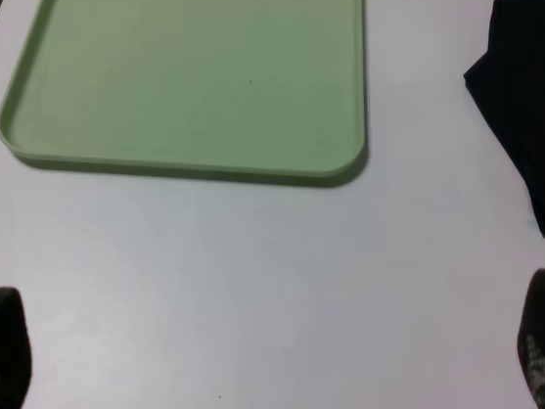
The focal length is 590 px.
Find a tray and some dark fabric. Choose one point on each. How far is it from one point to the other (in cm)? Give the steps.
Tray: pixel (179, 57), depth ≈ 48.3 cm
Dark fabric: pixel (512, 83), depth ≈ 44.7 cm
Difference across the image ≈ 25.3 cm
Depth difference = 48.3 - 44.7 = 3.6 cm
Total distance = sqrt(difference across the image^2 + depth difference^2) = sqrt(25.3^2 + 3.6^2) = 25.6 cm
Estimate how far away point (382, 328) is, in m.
0.364
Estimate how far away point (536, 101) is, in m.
0.435
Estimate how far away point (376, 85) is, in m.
0.466
